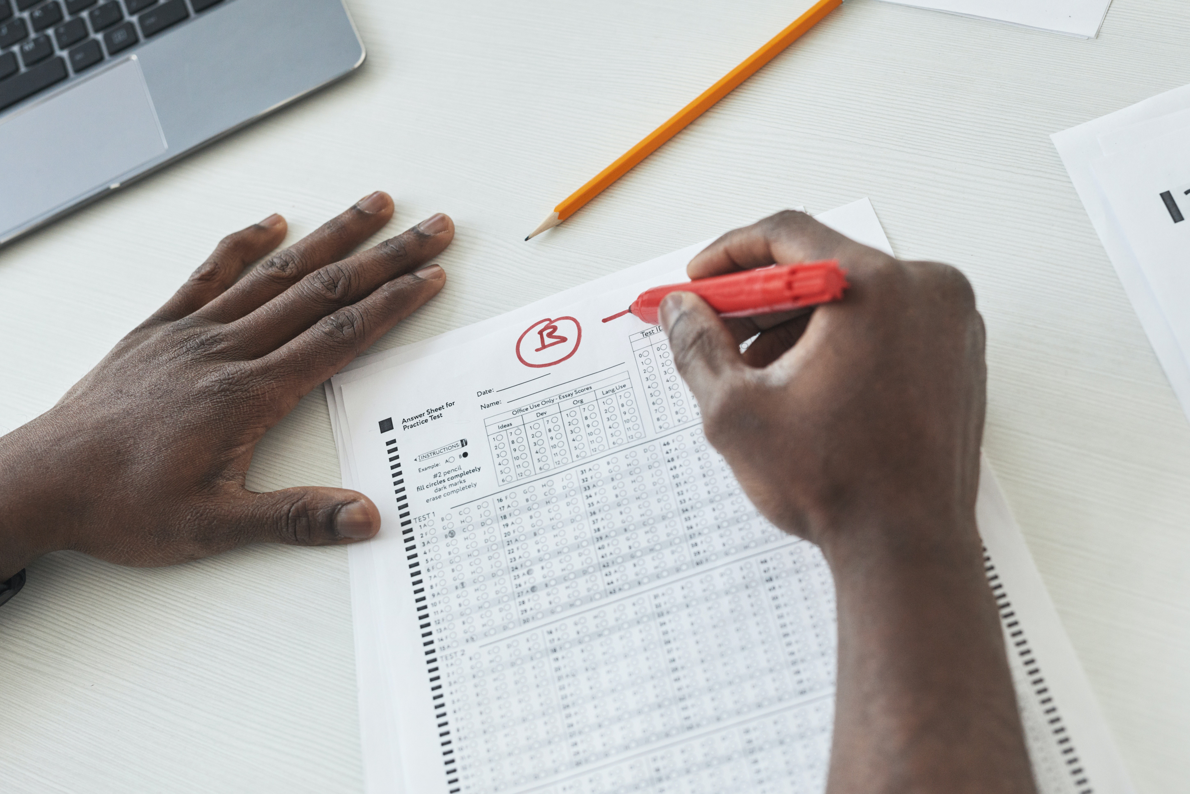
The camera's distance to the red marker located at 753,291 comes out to three hundred fifty-two millimetres.
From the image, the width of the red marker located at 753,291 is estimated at fifteen millimetres.
